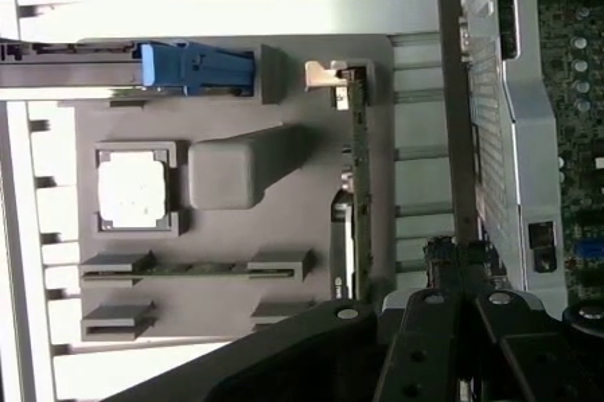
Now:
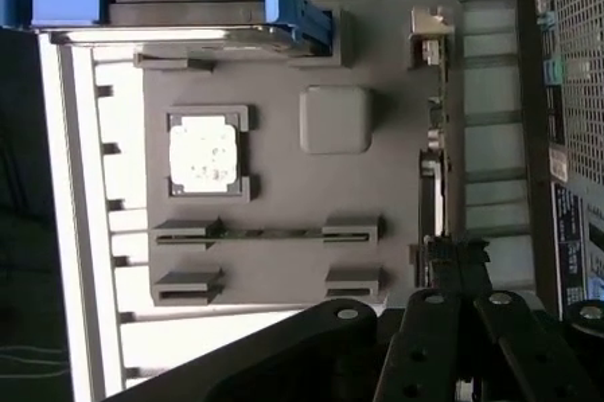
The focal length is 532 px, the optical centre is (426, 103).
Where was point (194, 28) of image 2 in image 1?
[80, 88]
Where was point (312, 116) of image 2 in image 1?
[199, 172]
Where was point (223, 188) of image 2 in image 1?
[152, 224]
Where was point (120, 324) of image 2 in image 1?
[53, 357]
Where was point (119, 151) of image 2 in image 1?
[54, 184]
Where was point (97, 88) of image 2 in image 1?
[31, 122]
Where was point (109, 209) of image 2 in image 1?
[43, 242]
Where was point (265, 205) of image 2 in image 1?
[196, 238]
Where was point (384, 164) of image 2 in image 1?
[313, 199]
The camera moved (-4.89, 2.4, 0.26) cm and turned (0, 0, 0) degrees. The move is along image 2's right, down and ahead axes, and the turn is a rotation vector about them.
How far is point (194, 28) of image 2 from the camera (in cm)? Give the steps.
Match in image 1: (80, 88)
Lens distortion: small
Corrected for the turn = (80, 88) rotated by (0, 0, 0) degrees = (80, 88)
Parallax in x = 80 − 194 = -114 px
Pixels from centre = 80 − 426 = -346 px
Depth = (focal length × move right − pixels from centre × move ahead) / parallax = (532 × (-4.89) − (-346) × 0.26) / (-114) = (-2601.48 − (-89.96)) / (-114) = -2511.52 / (-114) = 22.0 cm
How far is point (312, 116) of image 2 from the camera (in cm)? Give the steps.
Match in image 1: (199, 172)
Lens distortion: small
Corrected for the turn = (199, 172) rotated by (0, 0, 0) degrees = (199, 172)
Parallax in x = 199 − 312 = -113 px
Pixels from centre = 199 − 426 = -227 px
Depth = (focal length × move right − pixels from centre × move ahead) / parallax = (532 × (-4.89) − (-227) × 0.26) / (-113) = (-2601.48 − (-59.02)) / (-113) = -2542.46 / (-113) = 22.5 cm
